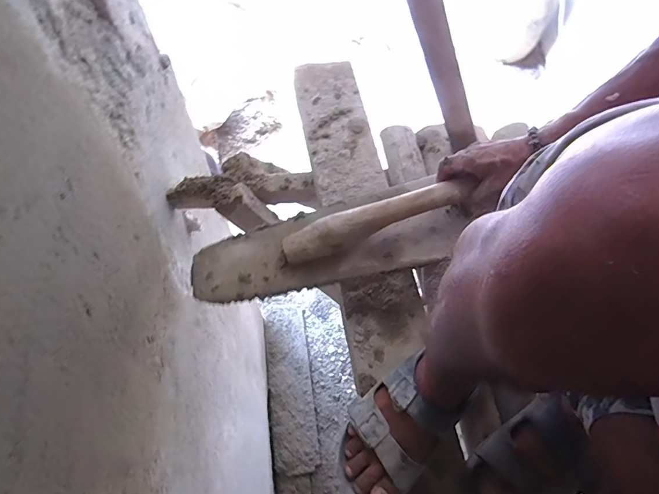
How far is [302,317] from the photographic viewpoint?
2.663m

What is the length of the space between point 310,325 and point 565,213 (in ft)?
8.488

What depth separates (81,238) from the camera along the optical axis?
0.393 meters

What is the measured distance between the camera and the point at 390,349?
55.5cm

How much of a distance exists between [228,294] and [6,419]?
30.3cm

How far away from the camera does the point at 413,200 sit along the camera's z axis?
1.680ft

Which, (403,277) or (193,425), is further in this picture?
(193,425)

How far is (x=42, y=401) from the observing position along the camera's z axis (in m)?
0.310

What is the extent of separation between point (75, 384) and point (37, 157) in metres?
0.199

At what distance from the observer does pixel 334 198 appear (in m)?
0.644

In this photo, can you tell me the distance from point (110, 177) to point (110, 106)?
114 mm

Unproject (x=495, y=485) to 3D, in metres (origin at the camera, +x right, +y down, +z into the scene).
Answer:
(0.197, 0.283, 0.476)

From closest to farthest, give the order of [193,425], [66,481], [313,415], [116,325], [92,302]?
[66,481] → [92,302] → [116,325] → [193,425] → [313,415]

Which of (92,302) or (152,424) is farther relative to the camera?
(152,424)

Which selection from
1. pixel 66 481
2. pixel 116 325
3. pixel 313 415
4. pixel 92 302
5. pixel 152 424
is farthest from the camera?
pixel 313 415

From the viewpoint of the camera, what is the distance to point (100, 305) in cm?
42.1

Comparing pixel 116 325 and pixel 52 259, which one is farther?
pixel 116 325

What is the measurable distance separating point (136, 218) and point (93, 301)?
6.61 inches

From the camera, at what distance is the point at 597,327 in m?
0.129

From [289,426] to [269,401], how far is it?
7.78 inches

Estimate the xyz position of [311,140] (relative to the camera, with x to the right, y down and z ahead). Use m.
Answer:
(-0.030, -0.185, 0.689)

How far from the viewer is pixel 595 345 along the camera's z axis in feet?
0.435

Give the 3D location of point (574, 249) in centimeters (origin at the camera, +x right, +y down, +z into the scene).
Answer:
(8.0, 0.1, 12.9)
